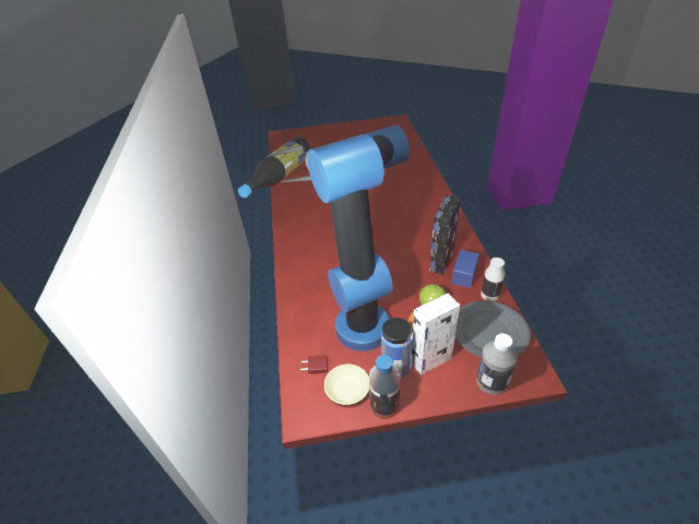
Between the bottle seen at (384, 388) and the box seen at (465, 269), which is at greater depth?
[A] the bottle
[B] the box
B
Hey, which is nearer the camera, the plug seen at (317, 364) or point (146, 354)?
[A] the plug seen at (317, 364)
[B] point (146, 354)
B
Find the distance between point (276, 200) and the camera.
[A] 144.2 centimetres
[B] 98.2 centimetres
A
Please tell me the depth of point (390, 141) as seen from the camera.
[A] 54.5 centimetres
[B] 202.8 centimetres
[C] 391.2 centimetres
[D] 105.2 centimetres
D
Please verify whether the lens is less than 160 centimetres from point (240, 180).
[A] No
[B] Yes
A
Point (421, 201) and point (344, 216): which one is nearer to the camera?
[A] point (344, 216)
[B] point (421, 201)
A
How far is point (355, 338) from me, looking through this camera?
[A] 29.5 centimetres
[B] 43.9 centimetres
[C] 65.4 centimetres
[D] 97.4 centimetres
D
